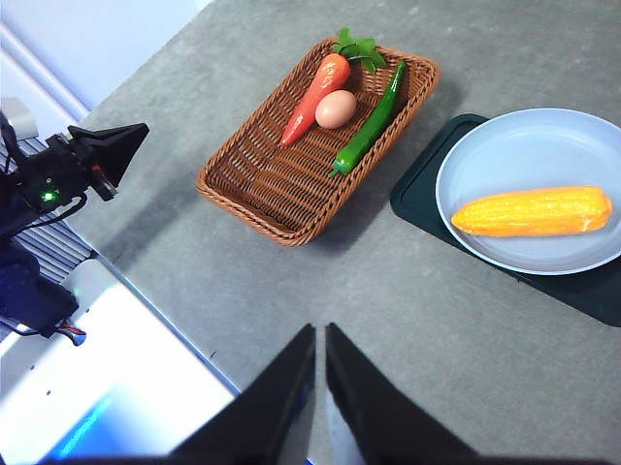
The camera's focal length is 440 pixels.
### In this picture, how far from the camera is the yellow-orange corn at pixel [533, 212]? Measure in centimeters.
40cm.

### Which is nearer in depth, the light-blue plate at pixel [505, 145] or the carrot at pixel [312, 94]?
The light-blue plate.

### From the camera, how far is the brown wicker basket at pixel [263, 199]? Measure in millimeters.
557mm.

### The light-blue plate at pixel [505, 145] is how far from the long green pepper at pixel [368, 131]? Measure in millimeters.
153mm.

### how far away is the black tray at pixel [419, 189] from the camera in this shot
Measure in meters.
0.50m.

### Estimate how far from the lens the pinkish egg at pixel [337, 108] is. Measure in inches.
22in.

